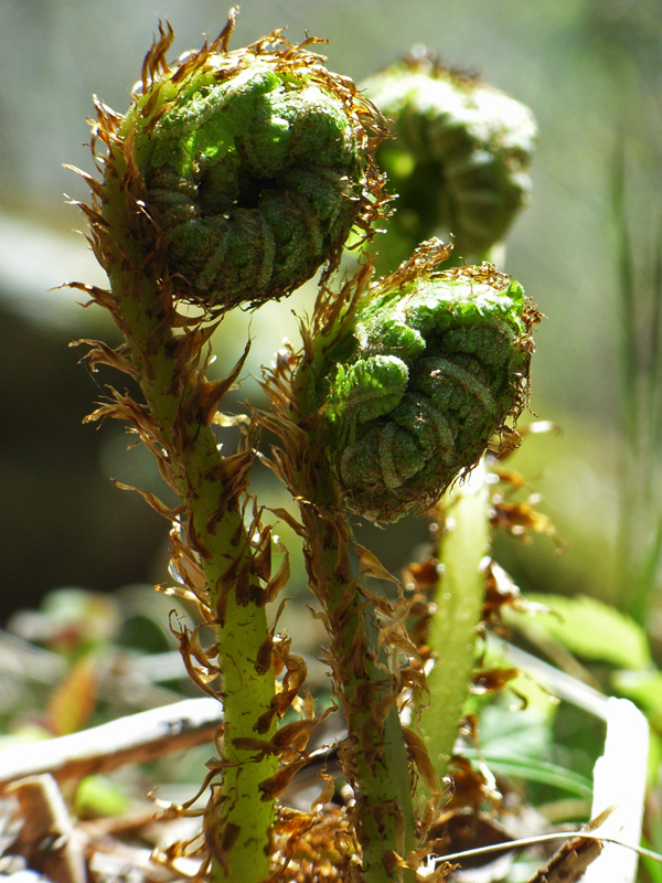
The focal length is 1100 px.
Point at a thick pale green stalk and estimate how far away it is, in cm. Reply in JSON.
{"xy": [456, 615], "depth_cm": 15.1}
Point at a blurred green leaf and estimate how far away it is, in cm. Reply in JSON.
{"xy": [589, 630], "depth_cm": 19.4}
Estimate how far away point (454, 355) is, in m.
0.109
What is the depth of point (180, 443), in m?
0.114
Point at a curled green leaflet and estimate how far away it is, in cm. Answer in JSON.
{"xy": [423, 383], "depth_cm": 10.8}
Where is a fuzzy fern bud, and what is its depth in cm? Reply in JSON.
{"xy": [244, 168], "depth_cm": 11.1}
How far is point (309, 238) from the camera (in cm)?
11.1
